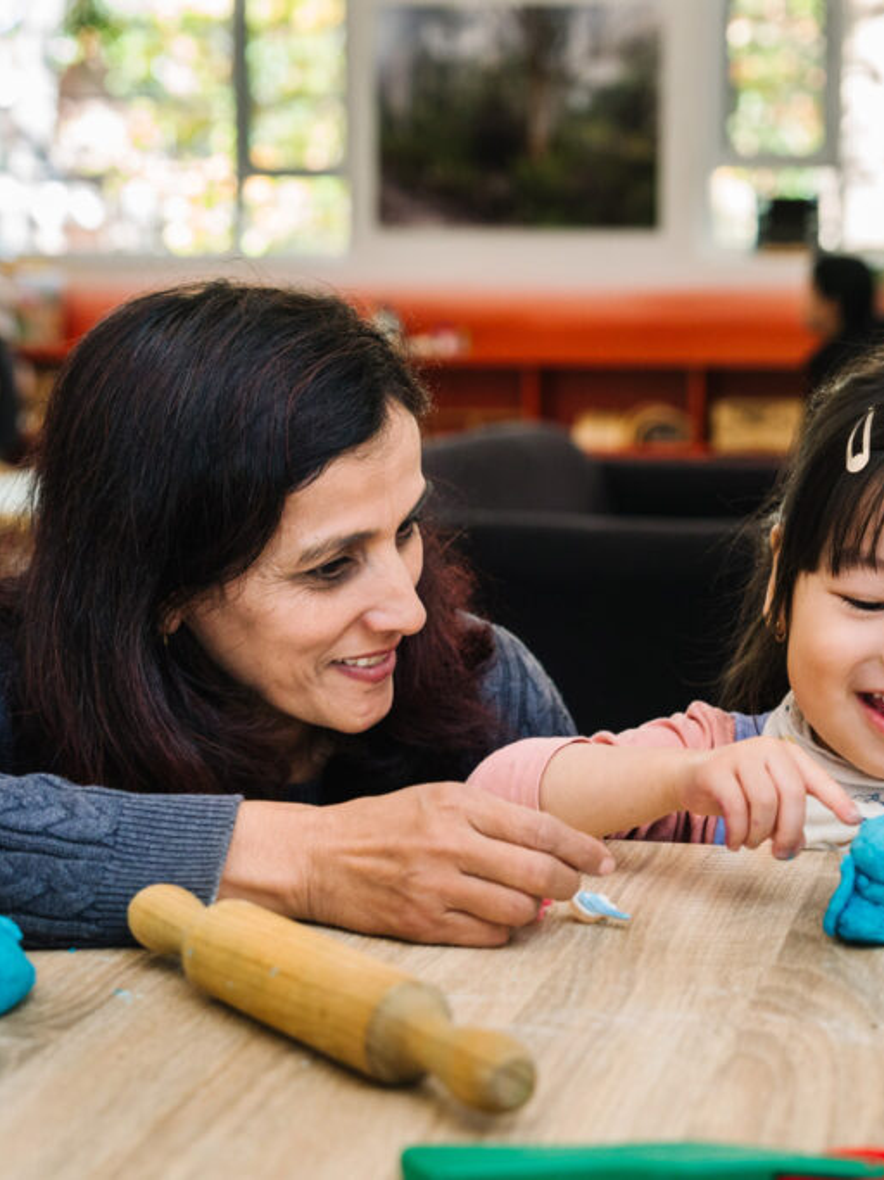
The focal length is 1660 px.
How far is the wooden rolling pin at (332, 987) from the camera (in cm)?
81.1
